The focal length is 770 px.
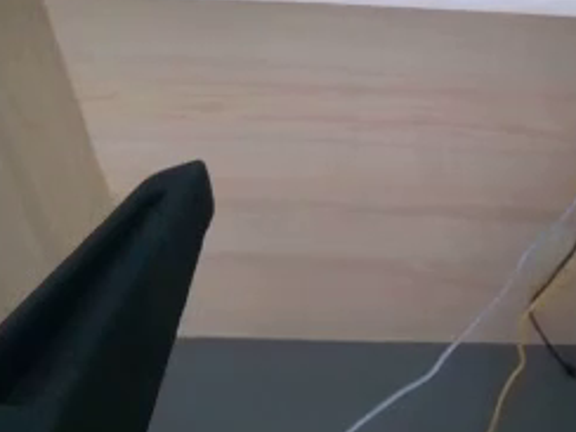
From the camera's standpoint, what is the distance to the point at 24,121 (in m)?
0.94

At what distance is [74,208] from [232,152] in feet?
0.67

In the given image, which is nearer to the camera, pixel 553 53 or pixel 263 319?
pixel 553 53

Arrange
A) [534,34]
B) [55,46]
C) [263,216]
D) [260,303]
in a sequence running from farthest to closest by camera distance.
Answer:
[260,303] → [263,216] → [55,46] → [534,34]

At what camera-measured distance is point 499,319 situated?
1.28 meters

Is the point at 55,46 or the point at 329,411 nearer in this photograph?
the point at 55,46

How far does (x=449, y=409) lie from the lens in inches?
49.41

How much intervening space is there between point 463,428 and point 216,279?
1.474ft

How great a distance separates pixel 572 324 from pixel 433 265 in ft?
0.88

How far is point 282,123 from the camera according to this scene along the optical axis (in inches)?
41.27

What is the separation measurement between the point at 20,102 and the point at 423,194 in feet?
1.64

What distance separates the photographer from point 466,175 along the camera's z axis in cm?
106.1

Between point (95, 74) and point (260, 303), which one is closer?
point (95, 74)

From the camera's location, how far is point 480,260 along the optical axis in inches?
46.46

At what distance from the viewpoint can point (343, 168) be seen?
3.561 feet

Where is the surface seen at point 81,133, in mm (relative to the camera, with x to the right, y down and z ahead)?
(-249, -104, 1087)

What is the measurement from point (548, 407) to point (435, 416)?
0.18m

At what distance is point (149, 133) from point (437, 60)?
38.8cm

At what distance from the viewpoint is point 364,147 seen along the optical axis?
3.458 ft

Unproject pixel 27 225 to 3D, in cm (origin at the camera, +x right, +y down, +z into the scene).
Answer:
(-27.4, 1.0, 95.7)

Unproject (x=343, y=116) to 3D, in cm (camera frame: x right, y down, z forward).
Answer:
(7.4, -12.5, 102.2)

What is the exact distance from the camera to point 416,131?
1.02 m

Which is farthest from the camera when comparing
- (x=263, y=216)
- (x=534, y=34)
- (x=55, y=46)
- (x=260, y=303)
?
(x=260, y=303)
